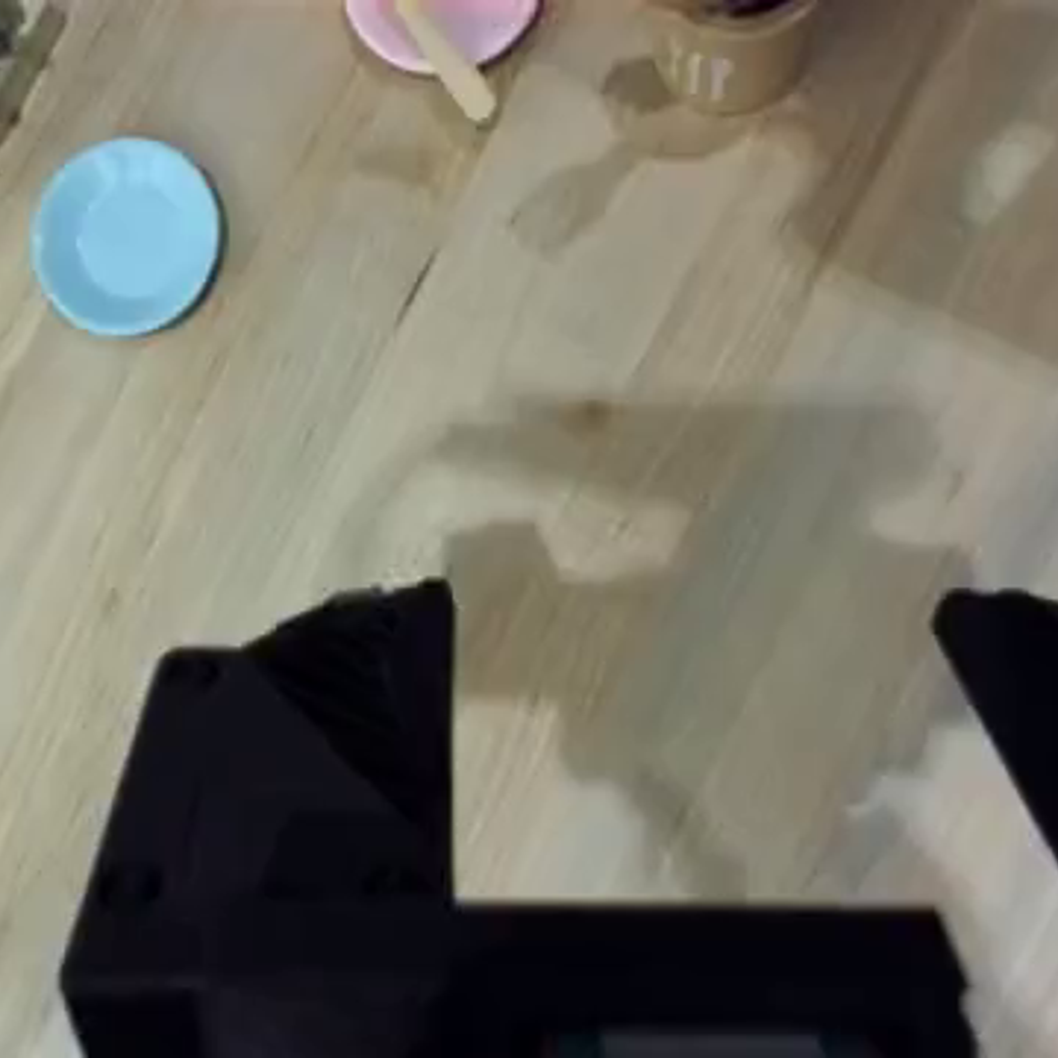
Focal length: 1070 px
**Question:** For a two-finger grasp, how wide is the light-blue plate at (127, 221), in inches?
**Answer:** 3.1

